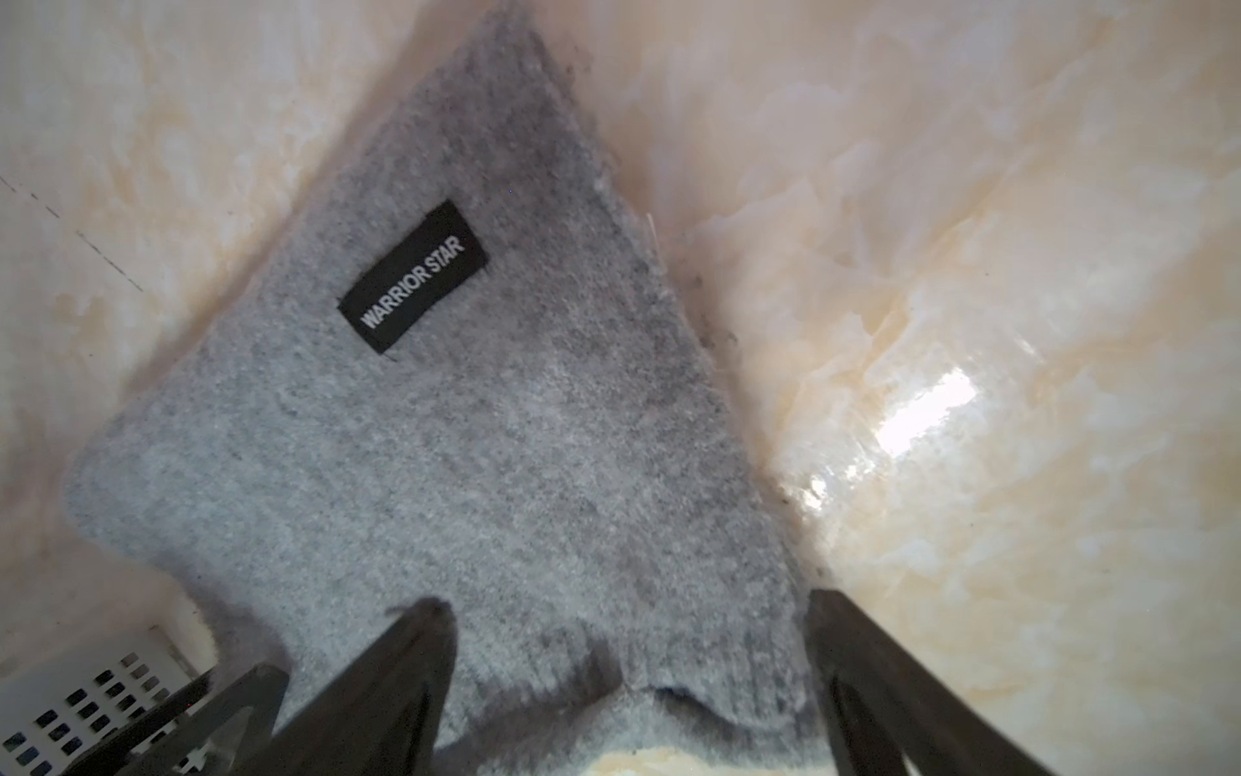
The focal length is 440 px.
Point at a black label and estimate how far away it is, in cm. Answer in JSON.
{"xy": [413, 276], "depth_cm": 14.4}
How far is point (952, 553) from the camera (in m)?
0.15
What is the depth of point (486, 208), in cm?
13.4
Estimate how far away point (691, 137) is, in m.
0.13
